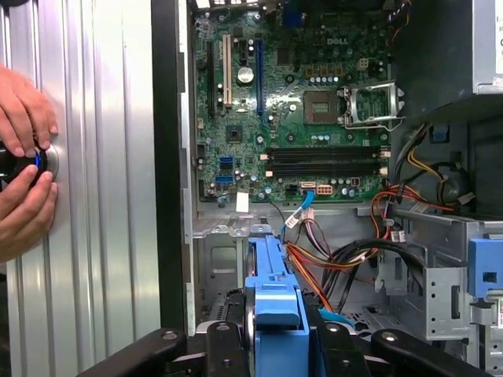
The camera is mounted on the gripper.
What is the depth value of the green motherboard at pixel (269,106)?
39.6 centimeters
